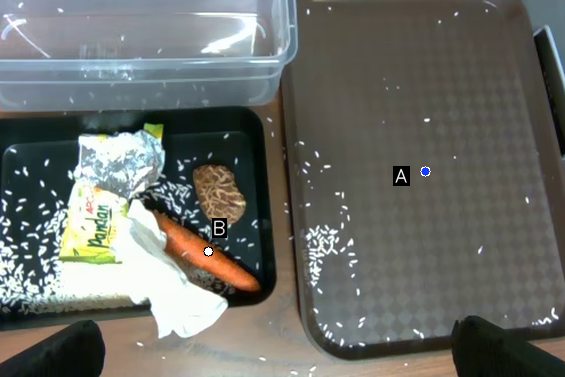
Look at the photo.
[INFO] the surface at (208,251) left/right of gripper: Left.
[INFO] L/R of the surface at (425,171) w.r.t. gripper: Right.
